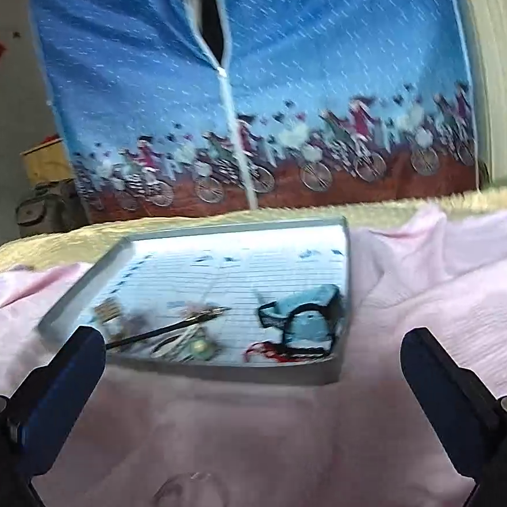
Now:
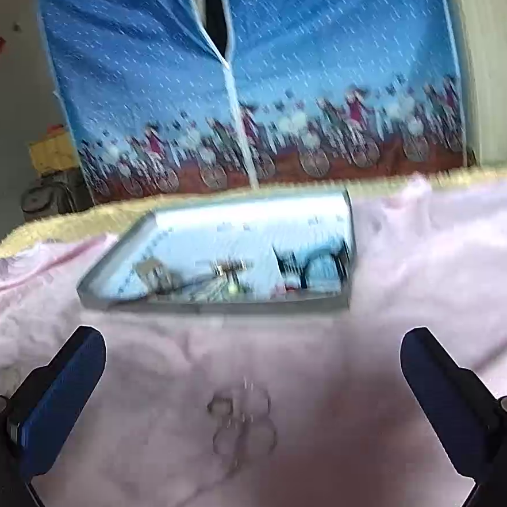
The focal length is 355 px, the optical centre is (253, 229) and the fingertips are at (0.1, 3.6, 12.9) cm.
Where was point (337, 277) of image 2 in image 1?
[326, 336]
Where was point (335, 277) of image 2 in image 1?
[324, 335]
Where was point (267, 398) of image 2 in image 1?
[223, 496]
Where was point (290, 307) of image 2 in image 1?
[265, 374]
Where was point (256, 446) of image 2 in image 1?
out of view
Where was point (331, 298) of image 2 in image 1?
[318, 363]
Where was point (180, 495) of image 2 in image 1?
out of view
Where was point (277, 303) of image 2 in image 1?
[250, 369]
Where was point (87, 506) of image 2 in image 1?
out of view
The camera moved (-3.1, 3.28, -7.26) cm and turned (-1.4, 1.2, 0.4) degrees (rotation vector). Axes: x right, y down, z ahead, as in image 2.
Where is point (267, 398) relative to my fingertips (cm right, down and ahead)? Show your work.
In image 1: (223, 496)
Lens distortion: too large to triangulate
Depth by eye ≈ 25.3 cm
Right of the camera ≈ 1.1 cm
Down from the camera ≈ 13.1 cm
From the fingertips = (right, down, depth) − fingertips = (1.1, 13.1, 25.3) − (0.1, 3.6, 12.9) = (1.0, 9.5, 12.4) cm
Between the fingers? no
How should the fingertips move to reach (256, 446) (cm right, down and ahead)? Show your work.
In image 1: out of view, so can't triangulate
Depth by eye ≈ 21.0 cm
Right of the camera ≈ 0.2 cm
Down from the camera ≈ 14.8 cm
From the fingertips = (right, down, depth) − fingertips = (0.2, 14.8, 21.0) − (0.1, 3.6, 12.9) = (0.1, 11.2, 8.1) cm
Between the fingers? no
